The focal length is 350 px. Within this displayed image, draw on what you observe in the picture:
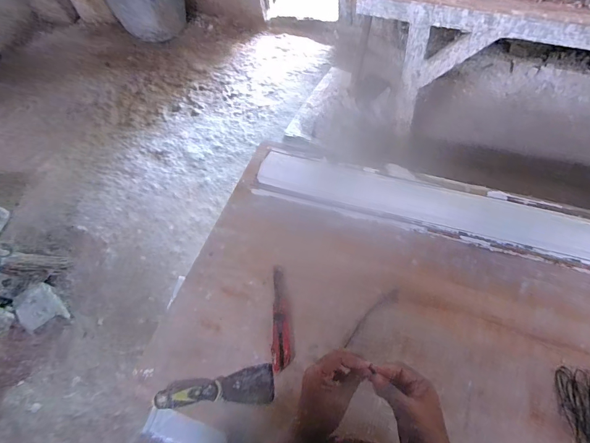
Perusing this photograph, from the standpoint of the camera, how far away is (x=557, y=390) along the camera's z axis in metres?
0.539

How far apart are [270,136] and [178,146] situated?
0.524 meters

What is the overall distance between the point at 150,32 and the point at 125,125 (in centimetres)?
73.1

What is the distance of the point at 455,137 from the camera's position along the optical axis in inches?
88.72

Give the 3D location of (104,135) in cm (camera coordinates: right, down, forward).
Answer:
(-112.3, -51.3, 217.3)

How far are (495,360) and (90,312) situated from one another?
158.7cm

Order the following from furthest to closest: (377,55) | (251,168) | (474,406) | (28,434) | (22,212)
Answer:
(377,55) → (22,212) → (28,434) → (251,168) → (474,406)

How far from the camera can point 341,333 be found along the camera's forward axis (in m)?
0.627

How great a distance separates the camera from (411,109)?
1.522 meters

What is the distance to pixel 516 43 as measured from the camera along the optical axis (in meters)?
2.031

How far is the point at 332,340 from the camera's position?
2.039 ft

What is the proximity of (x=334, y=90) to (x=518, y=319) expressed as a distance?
181.5 centimetres

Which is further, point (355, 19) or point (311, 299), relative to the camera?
point (355, 19)

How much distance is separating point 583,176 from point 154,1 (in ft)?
9.452

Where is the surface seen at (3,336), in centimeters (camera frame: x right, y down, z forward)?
(-114.5, 45.3, 148.1)

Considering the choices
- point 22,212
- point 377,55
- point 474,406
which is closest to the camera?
point 474,406

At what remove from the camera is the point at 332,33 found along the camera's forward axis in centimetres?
236.2

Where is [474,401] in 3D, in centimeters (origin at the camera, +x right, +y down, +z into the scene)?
(29.6, 29.7, 55.1)

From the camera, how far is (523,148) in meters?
2.083

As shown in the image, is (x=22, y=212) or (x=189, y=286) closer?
(x=189, y=286)

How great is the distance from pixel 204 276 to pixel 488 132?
214.7 centimetres

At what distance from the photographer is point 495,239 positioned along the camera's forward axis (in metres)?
0.637

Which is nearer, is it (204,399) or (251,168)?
(204,399)
